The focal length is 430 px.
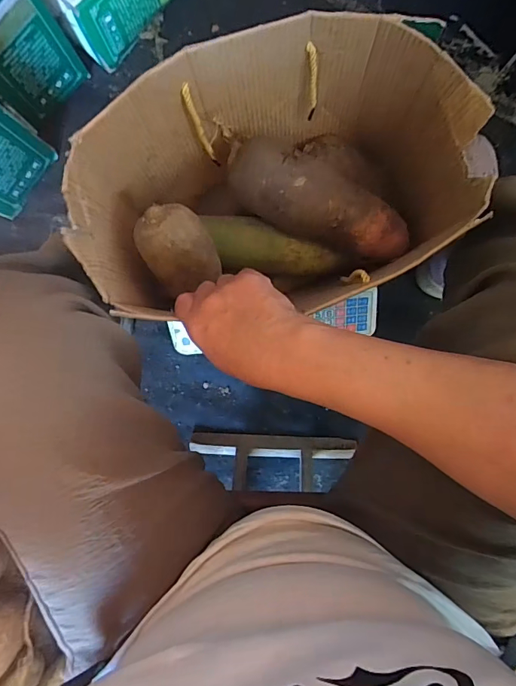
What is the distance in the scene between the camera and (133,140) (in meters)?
0.414

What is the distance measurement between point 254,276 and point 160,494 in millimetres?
194

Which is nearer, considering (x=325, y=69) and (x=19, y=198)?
(x=325, y=69)

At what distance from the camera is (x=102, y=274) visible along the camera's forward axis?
38.7 cm

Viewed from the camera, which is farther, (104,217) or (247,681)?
(104,217)

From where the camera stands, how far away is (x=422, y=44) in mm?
350

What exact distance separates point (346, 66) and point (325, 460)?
21.65 inches

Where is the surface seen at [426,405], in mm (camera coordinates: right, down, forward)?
(102, 37, 257)

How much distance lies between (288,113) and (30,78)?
0.407m

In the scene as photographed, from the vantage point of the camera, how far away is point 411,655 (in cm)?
21.6

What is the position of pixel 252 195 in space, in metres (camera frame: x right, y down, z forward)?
(-0.005, -0.154, 0.452)

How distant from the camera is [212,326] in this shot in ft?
1.069

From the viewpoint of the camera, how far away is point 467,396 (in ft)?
0.812

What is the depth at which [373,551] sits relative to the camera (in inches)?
13.63

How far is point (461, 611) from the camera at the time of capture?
12.60 inches

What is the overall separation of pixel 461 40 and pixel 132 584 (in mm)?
735

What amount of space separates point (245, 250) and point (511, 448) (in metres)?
0.349

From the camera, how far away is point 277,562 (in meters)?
0.326

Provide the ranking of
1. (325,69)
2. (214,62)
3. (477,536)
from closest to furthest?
(477,536), (214,62), (325,69)

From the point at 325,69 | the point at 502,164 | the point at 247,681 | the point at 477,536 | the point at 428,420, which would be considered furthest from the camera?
the point at 502,164

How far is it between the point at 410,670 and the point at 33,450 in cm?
25.0

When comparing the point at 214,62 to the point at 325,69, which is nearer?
the point at 214,62

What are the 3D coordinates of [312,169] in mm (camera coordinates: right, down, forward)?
(57, -179, 443)
